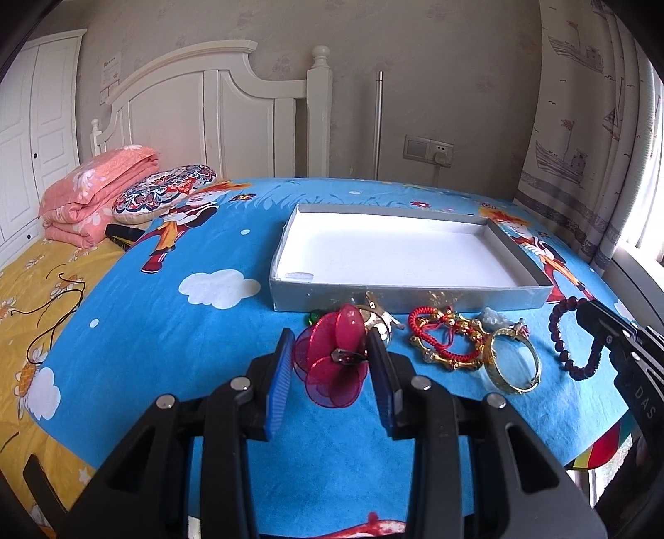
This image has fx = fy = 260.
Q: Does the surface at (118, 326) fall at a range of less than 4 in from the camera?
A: No
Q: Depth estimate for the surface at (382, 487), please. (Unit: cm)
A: Around 10.1 cm.
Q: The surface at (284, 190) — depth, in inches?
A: 18.3 in from the camera.
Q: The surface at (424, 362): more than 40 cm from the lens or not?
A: No
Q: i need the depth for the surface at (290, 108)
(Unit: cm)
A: 74.7 cm or so.
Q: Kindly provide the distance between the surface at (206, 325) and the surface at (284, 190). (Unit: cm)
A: Roughly 33.5 cm.
